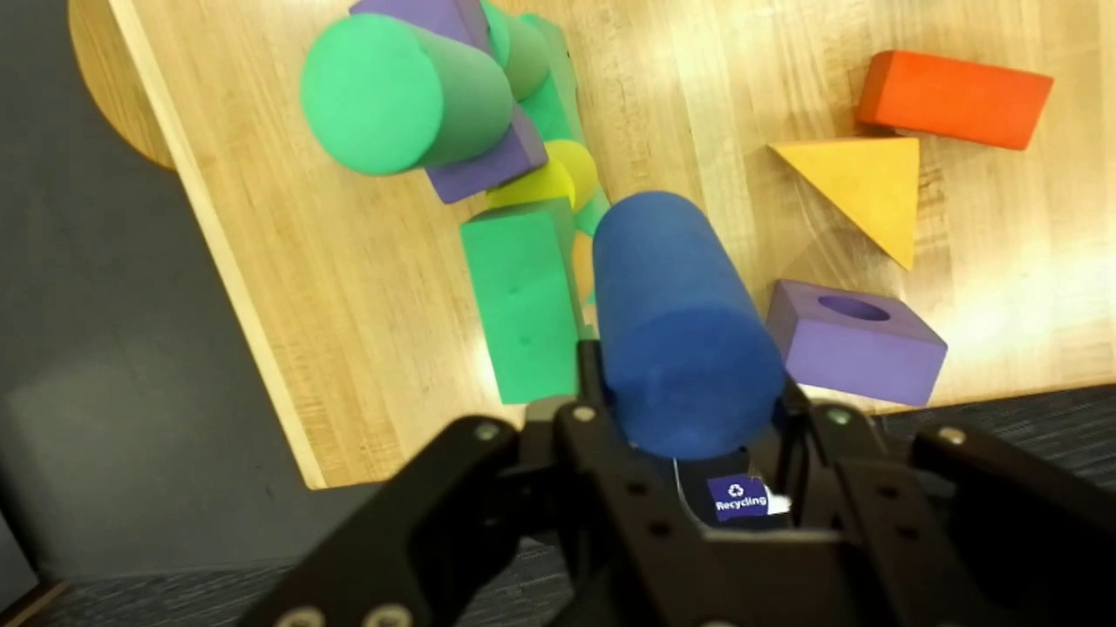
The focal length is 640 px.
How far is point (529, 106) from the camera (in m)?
0.322
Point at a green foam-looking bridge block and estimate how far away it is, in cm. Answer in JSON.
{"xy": [522, 305], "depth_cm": 24.2}
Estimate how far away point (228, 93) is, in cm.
44.5
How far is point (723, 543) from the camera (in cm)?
9.4
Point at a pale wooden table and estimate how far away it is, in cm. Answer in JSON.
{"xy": [348, 331], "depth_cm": 48.5}
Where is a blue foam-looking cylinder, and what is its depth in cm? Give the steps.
Location: (684, 331)
Edges: (602, 349), (751, 302)
Span in pixels = √((751 - 602)² + (349 - 302)²) = 156 px
Actual span ≈ 3.6 cm
Depth = focal length · actual span / span in pixels = 640 · 3.6 / 156 = 14.8 cm
